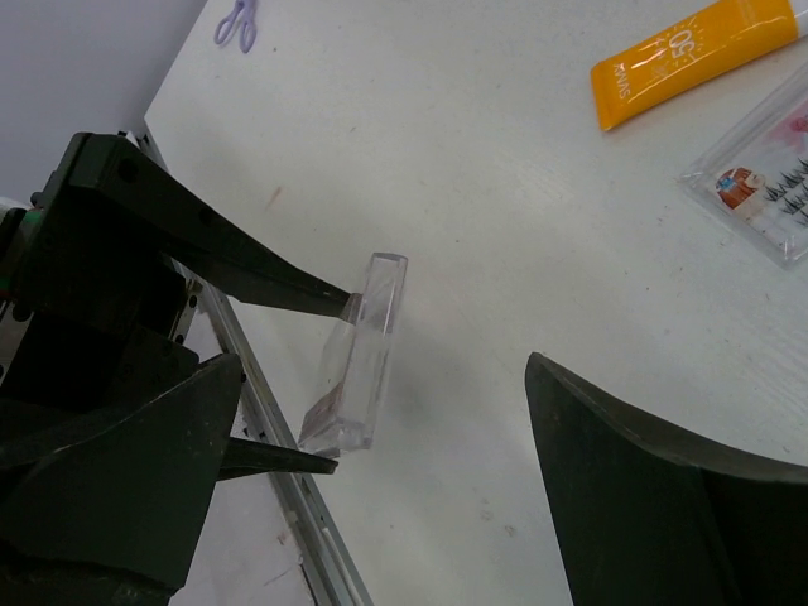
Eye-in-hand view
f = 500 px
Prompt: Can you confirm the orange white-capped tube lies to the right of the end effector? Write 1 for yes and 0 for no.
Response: 1

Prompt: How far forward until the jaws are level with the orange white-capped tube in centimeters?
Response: 16.7 cm forward.

